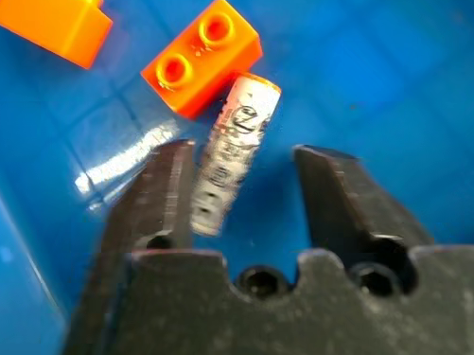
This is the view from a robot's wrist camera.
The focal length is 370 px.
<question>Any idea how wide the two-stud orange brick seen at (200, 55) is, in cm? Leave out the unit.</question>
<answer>2.0</answer>
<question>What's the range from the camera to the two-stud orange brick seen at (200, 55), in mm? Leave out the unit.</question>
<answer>102</answer>
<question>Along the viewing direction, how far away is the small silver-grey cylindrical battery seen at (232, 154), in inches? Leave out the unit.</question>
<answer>4.2</answer>
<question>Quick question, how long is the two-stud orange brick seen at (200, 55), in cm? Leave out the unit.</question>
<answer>3.1</answer>
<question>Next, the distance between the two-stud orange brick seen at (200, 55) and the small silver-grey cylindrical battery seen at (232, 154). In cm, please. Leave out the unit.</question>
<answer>2.9</answer>
